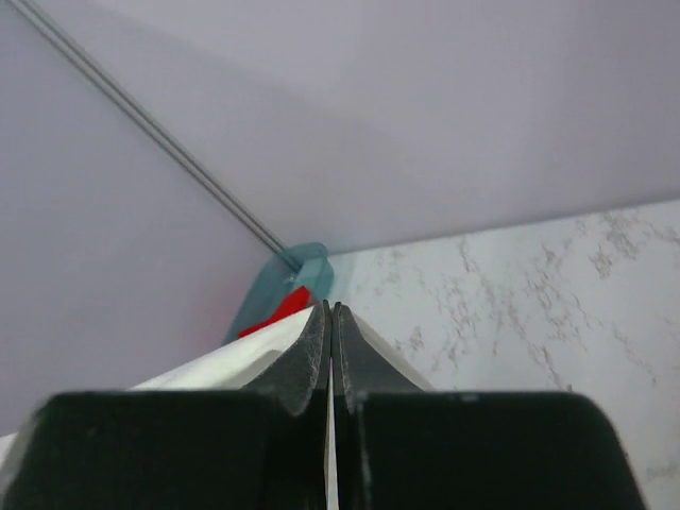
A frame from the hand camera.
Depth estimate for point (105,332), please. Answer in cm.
82.4
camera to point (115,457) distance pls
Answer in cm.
3.1
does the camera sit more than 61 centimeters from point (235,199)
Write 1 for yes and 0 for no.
1
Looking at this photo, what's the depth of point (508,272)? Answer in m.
0.734
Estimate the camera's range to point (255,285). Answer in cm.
110.7
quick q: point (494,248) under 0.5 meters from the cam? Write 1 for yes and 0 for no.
0
